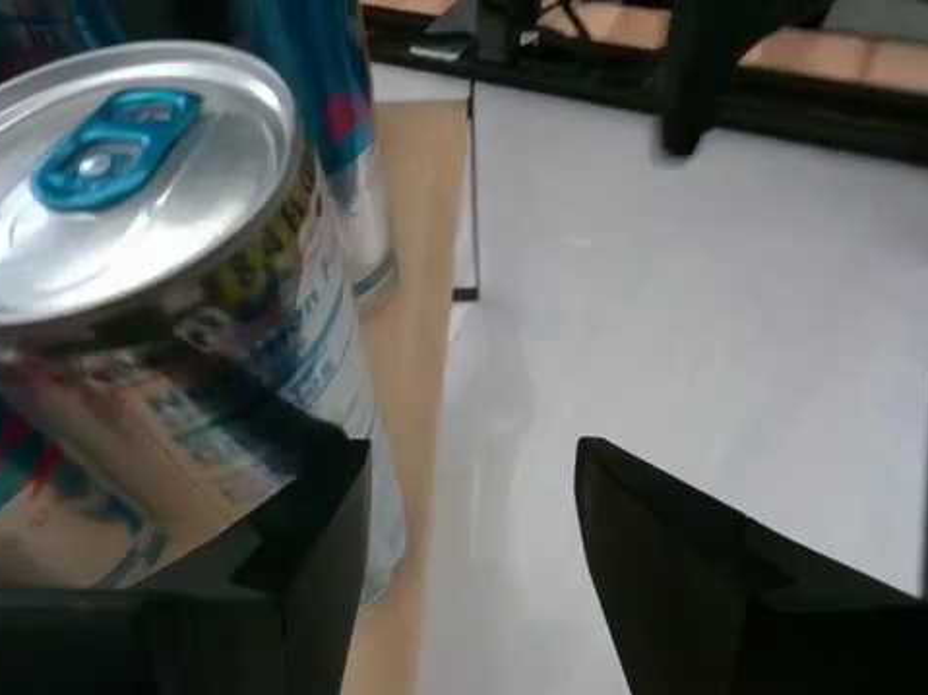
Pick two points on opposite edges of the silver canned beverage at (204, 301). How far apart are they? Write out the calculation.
True span ≈ 5.1 cm
Edge pixels: (75, 451), (319, 170)
Span in the image = √((319 − 75)² + (451 − 170)²) = 372 px
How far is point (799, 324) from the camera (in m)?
0.388
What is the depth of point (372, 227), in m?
0.212
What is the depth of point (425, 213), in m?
0.263
